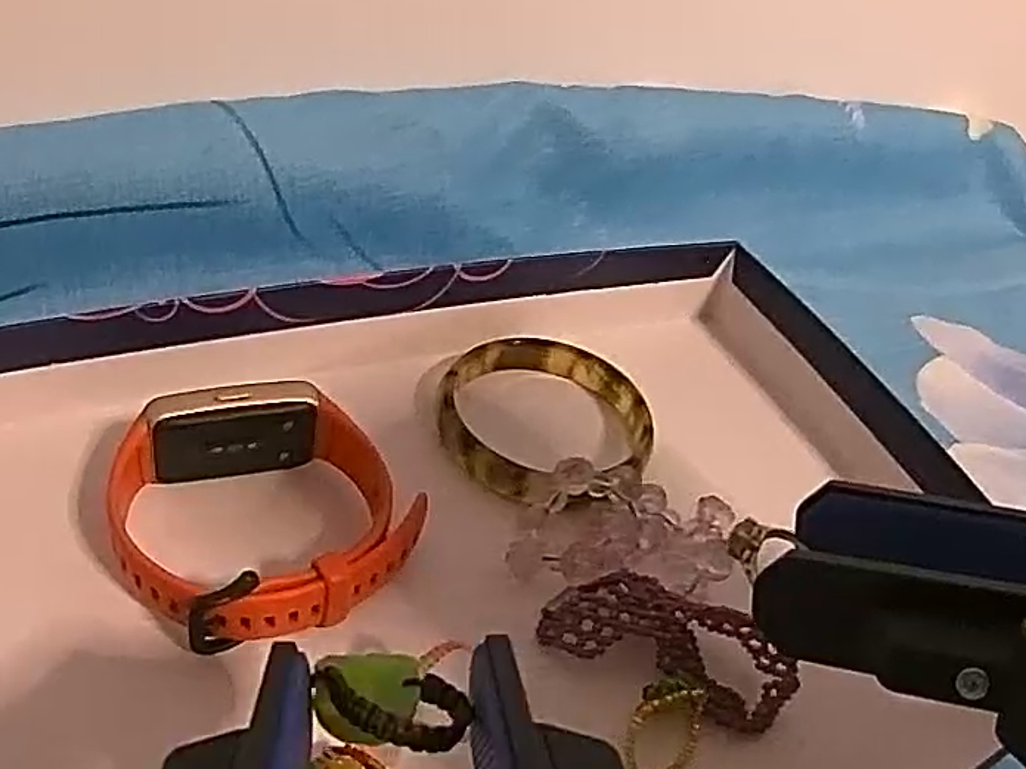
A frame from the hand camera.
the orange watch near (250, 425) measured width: 2.7 inches
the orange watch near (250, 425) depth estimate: 8.6 inches
